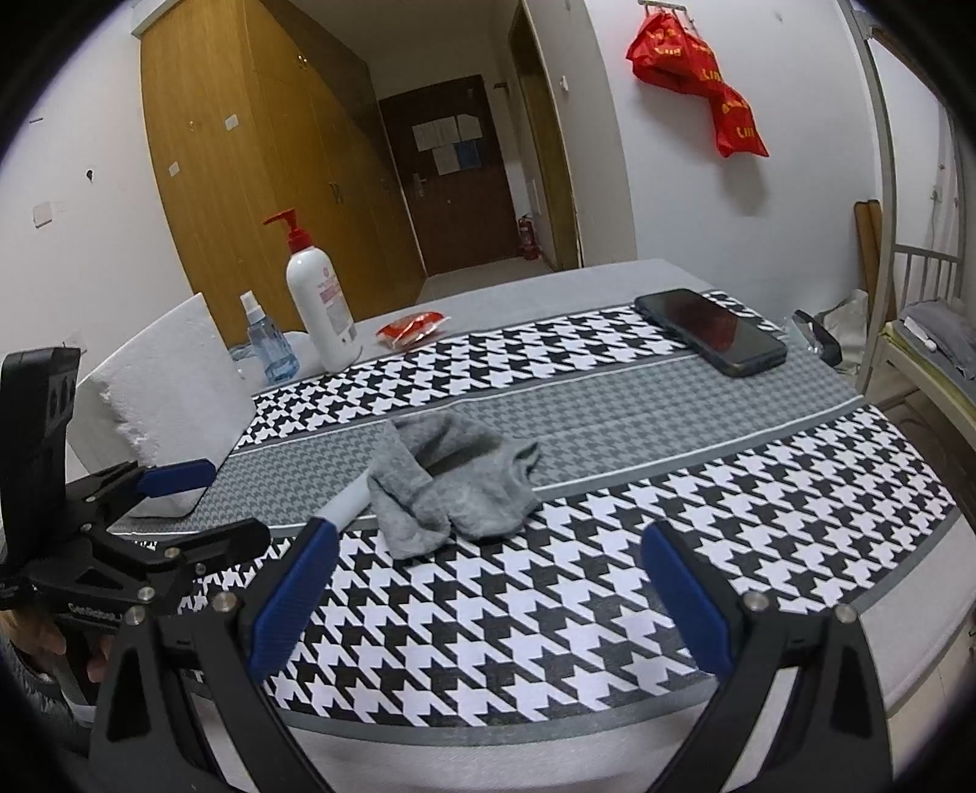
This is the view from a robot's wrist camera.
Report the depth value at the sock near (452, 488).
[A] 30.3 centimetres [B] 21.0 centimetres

B

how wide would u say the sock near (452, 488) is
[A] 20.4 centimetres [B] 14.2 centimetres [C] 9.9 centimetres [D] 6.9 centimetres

C

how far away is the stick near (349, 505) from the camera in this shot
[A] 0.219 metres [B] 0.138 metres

A

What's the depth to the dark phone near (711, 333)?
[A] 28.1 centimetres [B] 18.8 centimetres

A

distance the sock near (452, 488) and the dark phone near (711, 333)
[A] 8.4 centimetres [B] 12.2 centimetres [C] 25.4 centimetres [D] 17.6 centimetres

C

